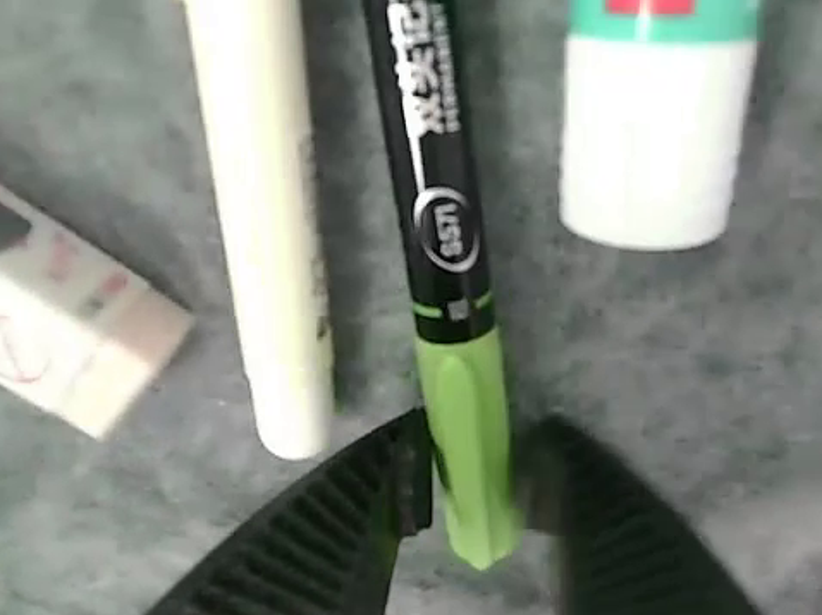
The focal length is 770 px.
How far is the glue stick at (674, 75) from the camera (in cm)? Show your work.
Real size ≈ 2.0 cm
Opposite edges: (565, 68), (752, 80)
Size in the image = √((752 - 565)² + (80 - 68)²) = 187 px
Depth = focal length × real size / size in the image = 770 × 2.0 / 187 = 8.2 cm
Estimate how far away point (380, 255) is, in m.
0.107
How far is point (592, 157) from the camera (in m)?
0.086
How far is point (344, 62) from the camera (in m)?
0.095
